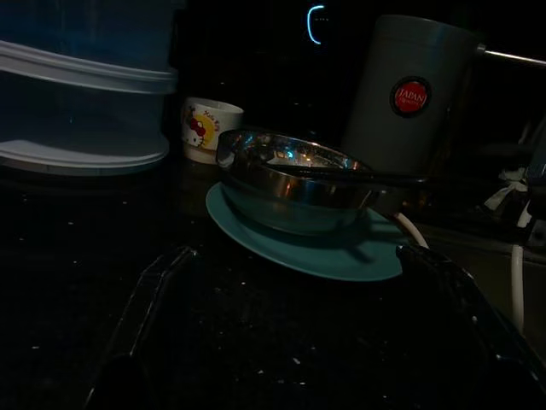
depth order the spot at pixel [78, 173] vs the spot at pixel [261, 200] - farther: The spot at pixel [78, 173]
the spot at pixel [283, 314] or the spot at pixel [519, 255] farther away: The spot at pixel [519, 255]
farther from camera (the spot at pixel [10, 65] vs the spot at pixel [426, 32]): The spot at pixel [426, 32]
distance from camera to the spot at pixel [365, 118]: 18.0 inches
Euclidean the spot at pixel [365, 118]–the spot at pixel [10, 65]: 15.1 inches
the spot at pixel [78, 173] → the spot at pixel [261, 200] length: 8.1 inches
